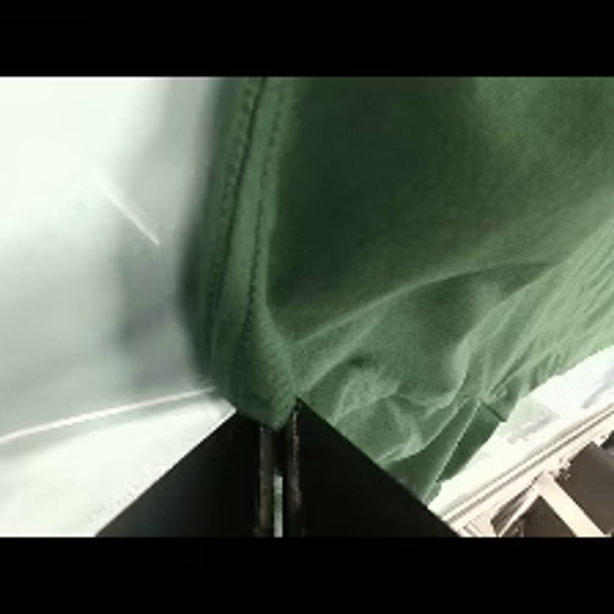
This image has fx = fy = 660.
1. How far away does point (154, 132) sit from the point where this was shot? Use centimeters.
10.3 centimeters
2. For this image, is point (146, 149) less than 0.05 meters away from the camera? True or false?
False
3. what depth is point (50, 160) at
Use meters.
0.096 meters
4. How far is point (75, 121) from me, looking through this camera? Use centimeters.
9.4 centimeters
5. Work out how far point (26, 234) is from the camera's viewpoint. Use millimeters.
101 millimeters
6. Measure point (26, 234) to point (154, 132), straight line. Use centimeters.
2.5 centimeters
